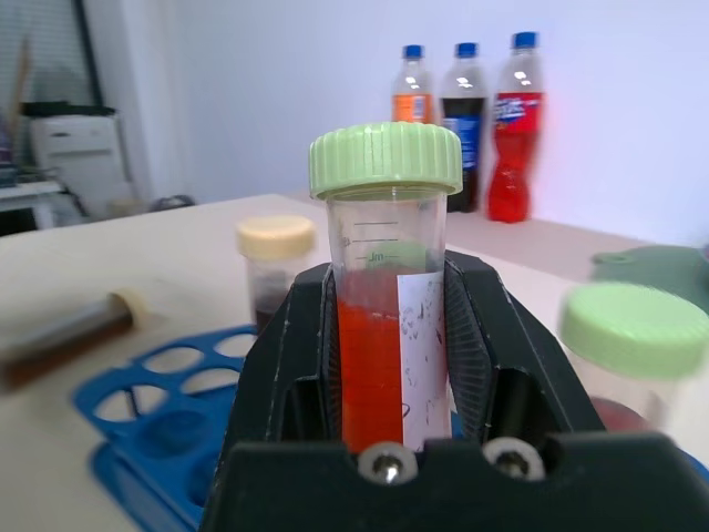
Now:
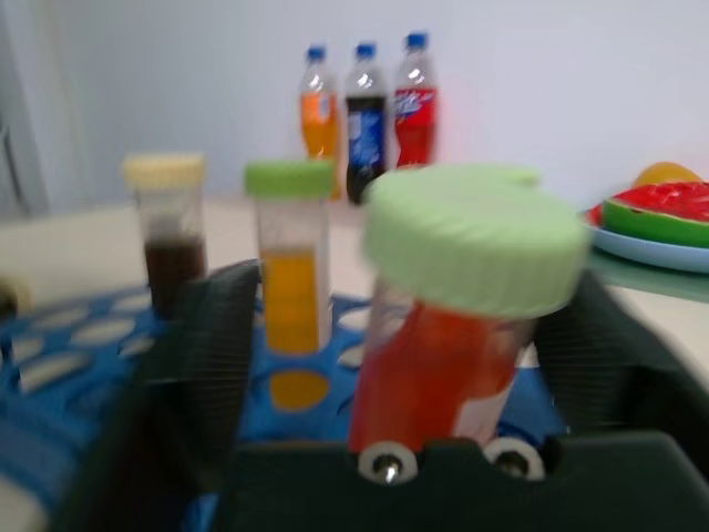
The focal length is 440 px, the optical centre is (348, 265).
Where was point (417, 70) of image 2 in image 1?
[522, 72]
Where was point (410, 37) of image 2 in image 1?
[517, 35]
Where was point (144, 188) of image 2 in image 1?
[259, 255]
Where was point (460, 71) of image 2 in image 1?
[572, 73]
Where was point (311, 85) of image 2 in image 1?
[406, 85]
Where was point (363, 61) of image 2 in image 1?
[464, 61]
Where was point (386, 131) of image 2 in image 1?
[483, 136]
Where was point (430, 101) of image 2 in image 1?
[535, 106]
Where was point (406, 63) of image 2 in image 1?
[510, 64]
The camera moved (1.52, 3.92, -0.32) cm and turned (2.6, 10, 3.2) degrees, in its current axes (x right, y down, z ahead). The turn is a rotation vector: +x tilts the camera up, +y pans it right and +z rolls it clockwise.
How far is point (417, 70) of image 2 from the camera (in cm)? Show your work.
In image 1: (522, 72)
Lens distortion: small
Without the rotation = (522, 72) rotated by (-2.6, -10, -3.2) degrees = (426, 97)
Disparity in y = 97 - 70 = 27 px
Pixels from centre = 97 - 265 = -168 px
Depth = (focal length · move down - pixels from centre · move ahead) / disparity = (440 · 3.92 - (-168) · (-0.32)) / 27 = (1724.8 - 53.76) / 27 = 1671.04 / 27 = 61.9 cm
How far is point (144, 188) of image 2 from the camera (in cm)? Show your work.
In image 1: (259, 255)
Lens distortion: small
Without the rotation = (259, 255) rotated by (-2.6, -10, -3.2) degrees = (175, 282)
Disparity in y = 282 - 188 = 94 px
Pixels from centre = 282 - 265 = 17 px
Depth = (focal length · move down - pixels from centre · move ahead) / disparity = (440 · 3.92 - 17 · (-0.32)) / 94 = (1724.8 - (-5.44)) / 94 = 1730.24 / 94 = 18.4 cm
